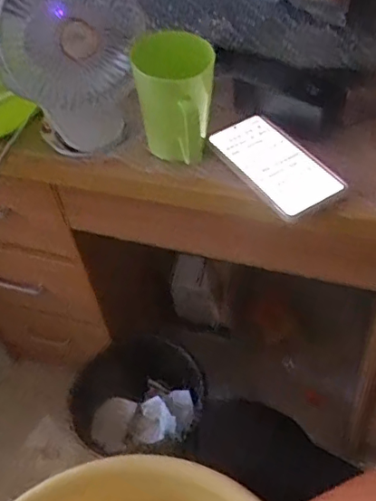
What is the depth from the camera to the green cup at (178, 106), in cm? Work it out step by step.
Edges: (175, 30), (164, 160)
Physical size parallel to the image plane ≈ 14.2 cm
Size in the image = sqrt((175 - 164)^2 + (160 - 30)^2) = 130 px
Focal length ≈ 550 px
Distance = focal length * physical size / size in the image = 550 * 14.2 / 130 = 60.1 cm
